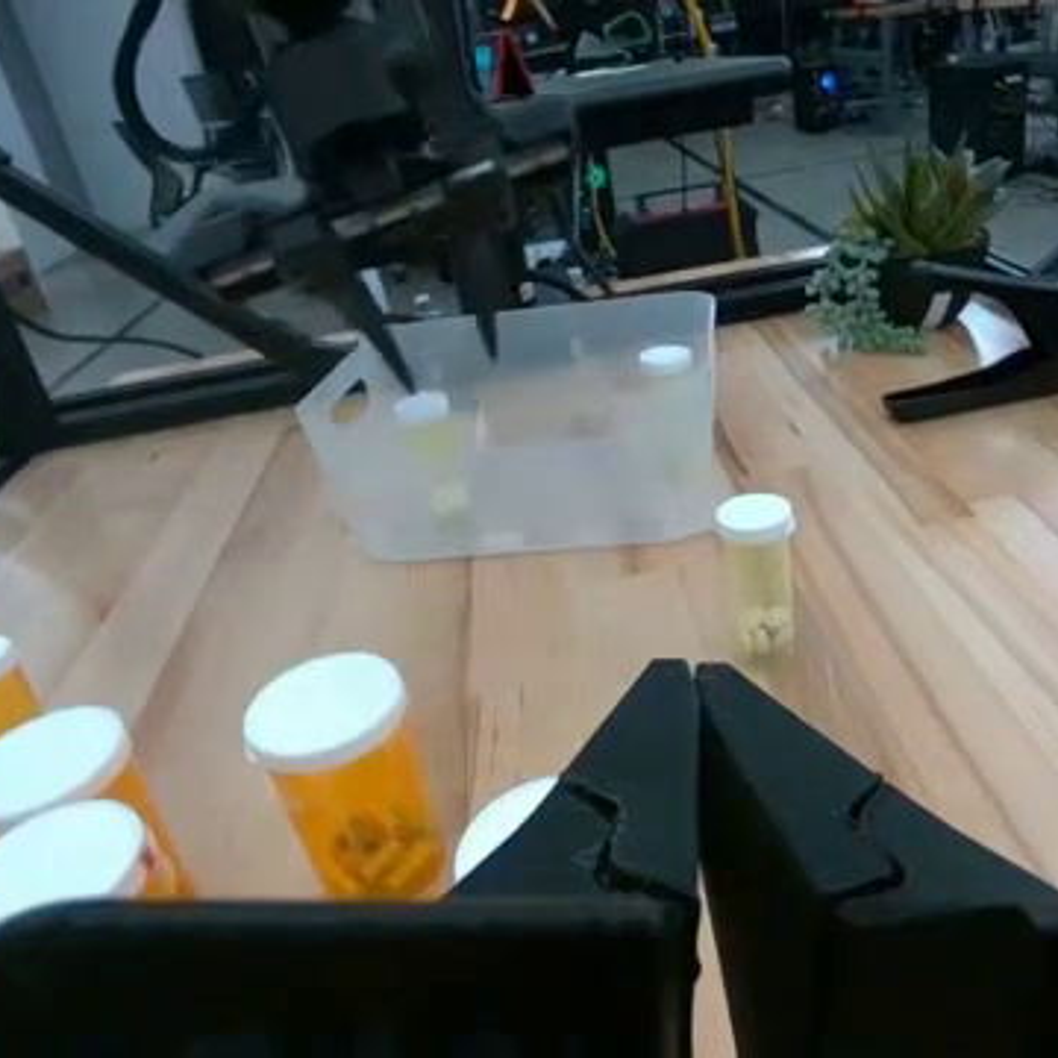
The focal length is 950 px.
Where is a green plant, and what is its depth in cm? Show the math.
Location: (927, 204)
Edge pixels: (853, 199), (1000, 199)
Span in the image = 1000 − 853 = 147 px
True span ≈ 9.3 cm
Depth = focal length × true span / span in the image = 950 × 9.3 / 147 = 60.1 cm
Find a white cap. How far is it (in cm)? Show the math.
Location: (327, 709)
Edge pixels: (246, 738), (405, 685)
Span in the image = √((405 − 246)² + (738 − 685)²) = 168 px
True span ≈ 4.5 cm
Depth = focal length × true span / span in the image = 950 × 4.5 / 168 = 25.4 cm
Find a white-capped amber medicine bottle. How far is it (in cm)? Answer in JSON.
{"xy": [756, 515], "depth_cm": 33.8}
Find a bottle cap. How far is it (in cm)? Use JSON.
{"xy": [51, 762], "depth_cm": 26.2}
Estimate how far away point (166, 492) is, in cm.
59.9
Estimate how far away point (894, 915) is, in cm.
5.5
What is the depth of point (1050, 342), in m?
0.530
